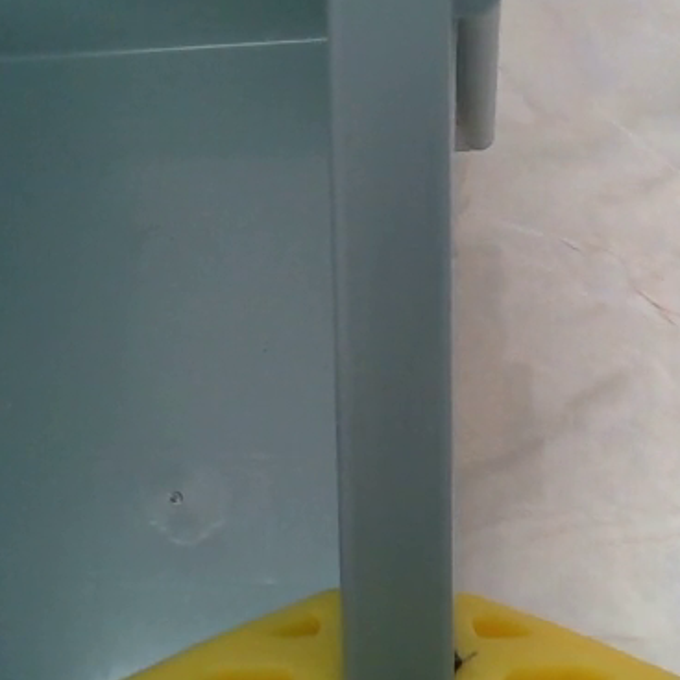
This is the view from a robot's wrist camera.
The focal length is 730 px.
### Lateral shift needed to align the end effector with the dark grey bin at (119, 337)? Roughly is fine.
Left 7 centimetres

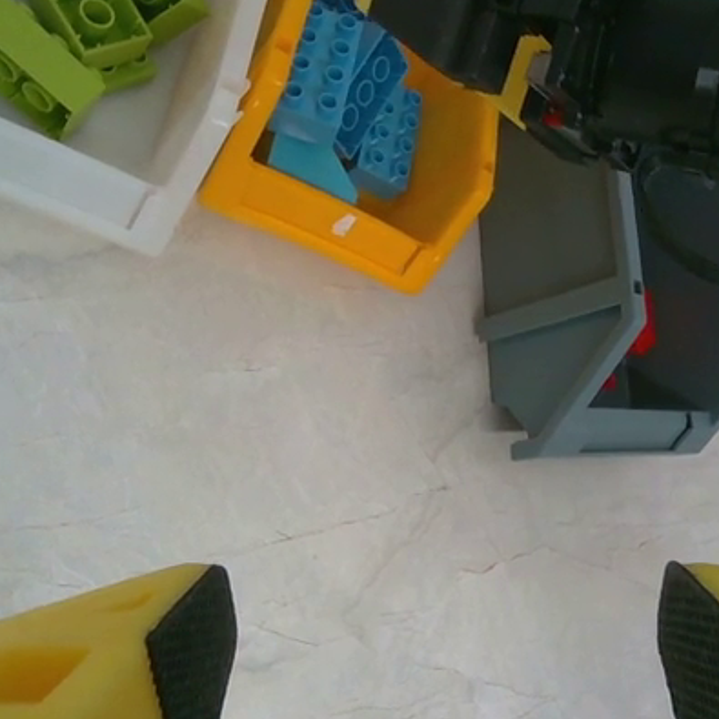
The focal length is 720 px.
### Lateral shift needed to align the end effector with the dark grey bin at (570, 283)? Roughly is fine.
Right 7 centimetres

